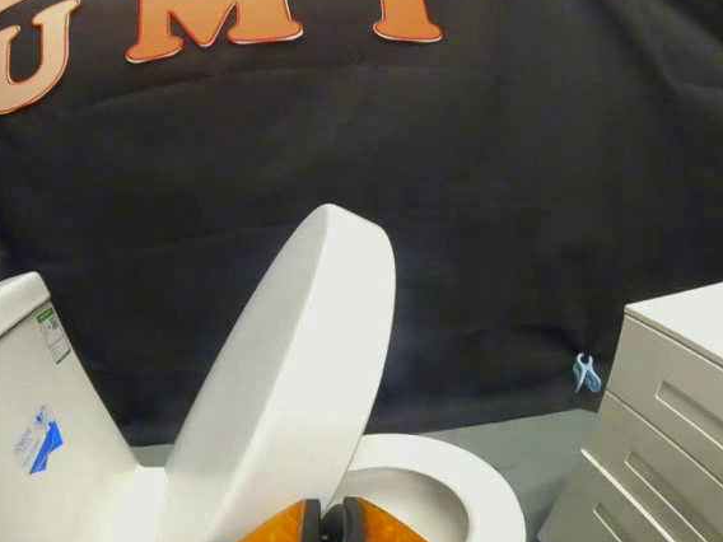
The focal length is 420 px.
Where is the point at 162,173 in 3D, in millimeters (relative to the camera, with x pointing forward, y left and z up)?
(853, 441, 271)

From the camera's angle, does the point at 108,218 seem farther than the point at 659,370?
Yes

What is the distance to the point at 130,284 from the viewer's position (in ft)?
2.995

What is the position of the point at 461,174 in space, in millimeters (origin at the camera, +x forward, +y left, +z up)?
(998, -248, 280)

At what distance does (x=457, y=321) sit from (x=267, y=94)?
812 millimetres

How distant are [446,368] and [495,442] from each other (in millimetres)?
284

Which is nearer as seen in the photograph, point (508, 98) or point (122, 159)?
point (122, 159)

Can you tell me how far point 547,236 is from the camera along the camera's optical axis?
3.575 ft

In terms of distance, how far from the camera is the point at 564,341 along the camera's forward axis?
1.211 metres

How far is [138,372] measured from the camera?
98.8 cm

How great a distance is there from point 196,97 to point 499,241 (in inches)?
33.26

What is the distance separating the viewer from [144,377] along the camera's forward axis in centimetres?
99.7

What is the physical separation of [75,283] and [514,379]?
1307mm

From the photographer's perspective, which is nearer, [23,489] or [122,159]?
[23,489]

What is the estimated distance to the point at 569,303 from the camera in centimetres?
117.0

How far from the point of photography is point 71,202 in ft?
2.690

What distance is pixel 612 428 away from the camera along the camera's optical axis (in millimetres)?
483

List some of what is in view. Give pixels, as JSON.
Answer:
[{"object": "white toilet lid", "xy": [293, 370]}]
